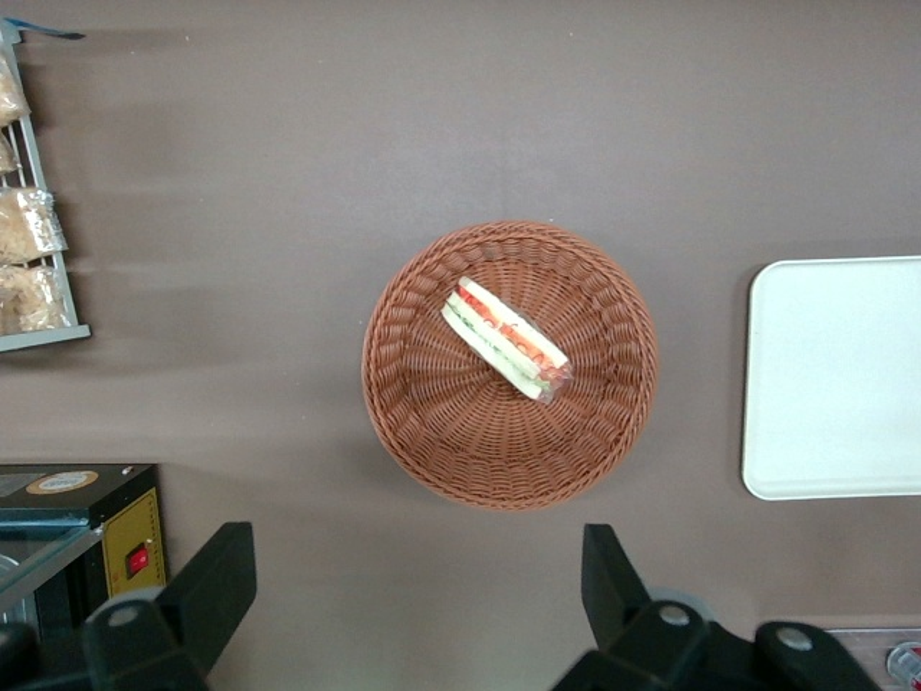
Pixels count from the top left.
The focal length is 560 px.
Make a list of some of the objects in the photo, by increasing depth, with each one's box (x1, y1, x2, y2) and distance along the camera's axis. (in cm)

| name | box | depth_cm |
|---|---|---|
| wrapped sandwich | [442, 276, 571, 403] | 51.2 |
| bagged bread | [0, 187, 66, 265] | 54.4 |
| bagged bread | [0, 266, 72, 334] | 55.6 |
| gray wire rack | [0, 20, 91, 351] | 55.8 |
| brown wicker basket | [363, 222, 658, 510] | 60.3 |
| white tray | [743, 256, 921, 500] | 61.2 |

